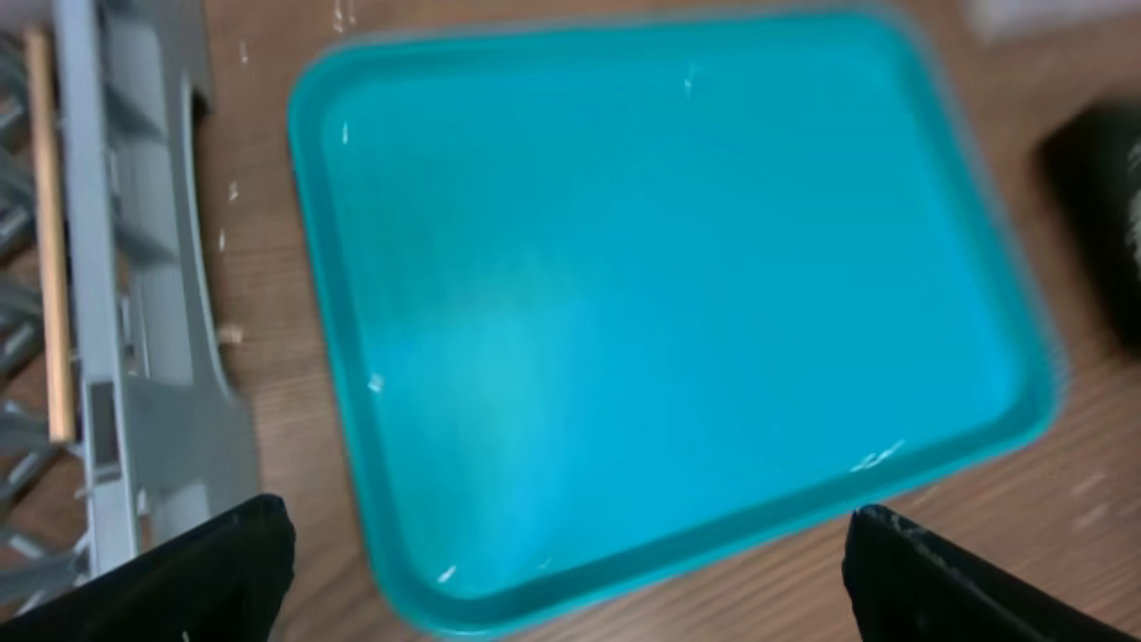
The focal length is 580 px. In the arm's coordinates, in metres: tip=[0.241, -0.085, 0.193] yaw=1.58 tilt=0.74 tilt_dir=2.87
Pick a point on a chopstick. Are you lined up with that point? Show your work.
Chopstick: at (54, 268)
Where the gripper would land, going straight down: (467, 489)
Gap right in the picture ≈ -0.171 m
Gap up in the picture ≈ 0.085 m
Picture right, in the arm's axes = (cos(yaw), sin(yaw)) = (cos(1.58), sin(1.58)) = (-0.009, 1.000)
Picture up, in the arm's axes = (-sin(yaw), cos(yaw)) = (-1.000, -0.009)
Move = gap right · picture right + gap up · picture up = -0.171 · (-0.009, 1.000) + 0.085 · (-1.000, -0.009) = (-0.083, -0.172) m
Goal = tip + move = (0.241, -0.085) + (-0.083, -0.172) = (0.158, -0.257) m
Distance to move = √((-0.083)² + (-0.172)²) = 0.191 m
Lined up (within 0.02 m)? 0.191 ≥ 0.02, so no
